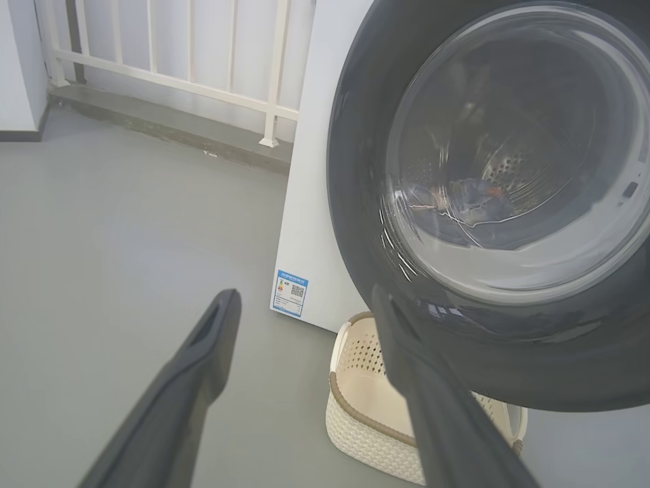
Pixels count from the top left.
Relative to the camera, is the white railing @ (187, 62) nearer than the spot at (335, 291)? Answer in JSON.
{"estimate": false}
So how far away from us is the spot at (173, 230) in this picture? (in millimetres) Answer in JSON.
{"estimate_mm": 885}
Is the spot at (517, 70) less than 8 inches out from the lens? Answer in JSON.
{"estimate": false}
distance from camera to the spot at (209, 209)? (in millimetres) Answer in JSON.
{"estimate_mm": 1008}
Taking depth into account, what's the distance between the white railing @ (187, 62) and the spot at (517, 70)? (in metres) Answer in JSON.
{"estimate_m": 1.16}
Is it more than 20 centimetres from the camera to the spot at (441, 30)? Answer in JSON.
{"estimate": true}
